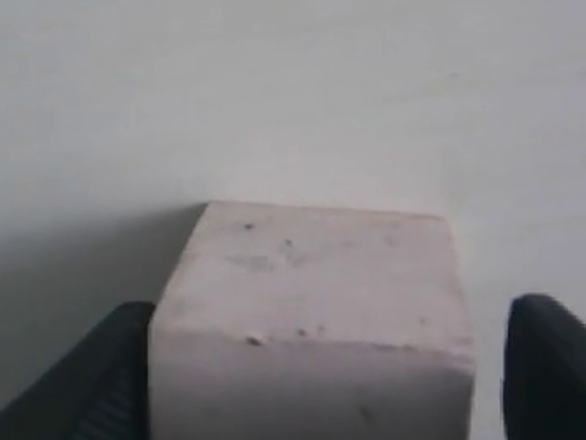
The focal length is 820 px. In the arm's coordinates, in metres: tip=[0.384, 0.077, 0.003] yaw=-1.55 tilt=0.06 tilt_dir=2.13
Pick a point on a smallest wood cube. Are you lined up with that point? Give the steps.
Smallest wood cube: at (314, 366)
Spot straight below the gripper: (336, 361)
Gap right in the picture ~ -0.003 m
Gap up in the picture ~ 0.013 m
Picture right, in the arm's axes = (cos(yaw), sin(yaw)) = (cos(-1.55), sin(-1.55)) = (0.021, -1.000)
Picture up, in the arm's axes = (-sin(yaw), cos(yaw)) = (1.000, 0.021)
Move = gap right * picture right + gap up * picture up = -0.003 * (0.021, -1.000) + 0.013 * (1.000, 0.021) = (0.013, 0.003) m
Goal = tip + move = (0.384, 0.077) + (0.013, 0.003) = (0.397, 0.080) m
Distance to move = sqrt(0.013**2 + 0.003**2) = 0.013 m
Lined up (within 0.02 m)? 0.013 < 0.02, so yes
